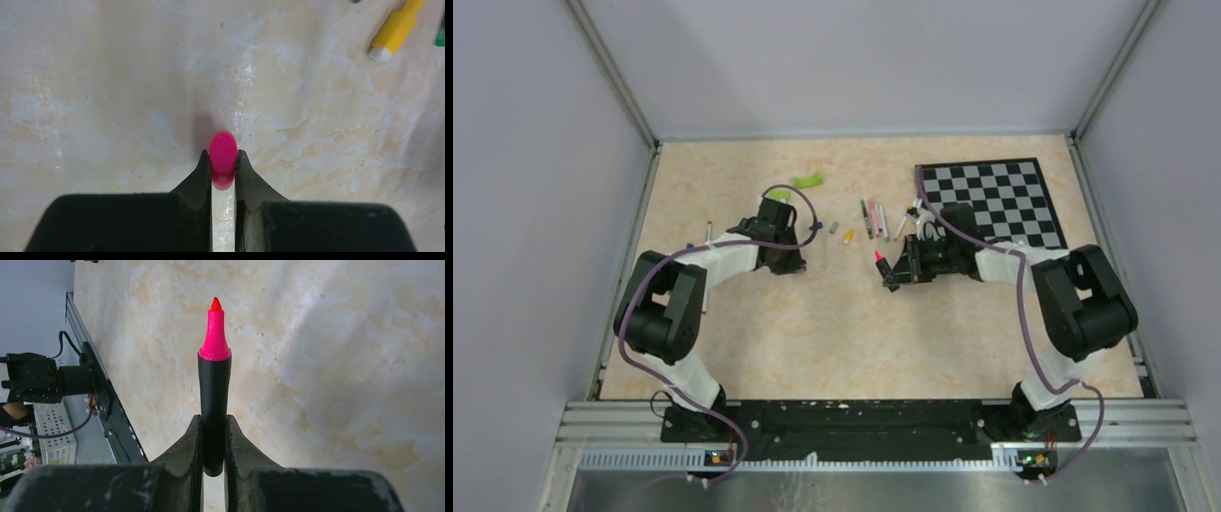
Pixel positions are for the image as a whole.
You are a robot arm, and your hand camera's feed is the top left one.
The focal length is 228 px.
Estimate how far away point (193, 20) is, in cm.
11.8
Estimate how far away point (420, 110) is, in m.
0.20
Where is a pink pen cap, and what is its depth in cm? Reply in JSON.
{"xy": [222, 151], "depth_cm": 12.5}
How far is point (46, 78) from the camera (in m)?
0.11
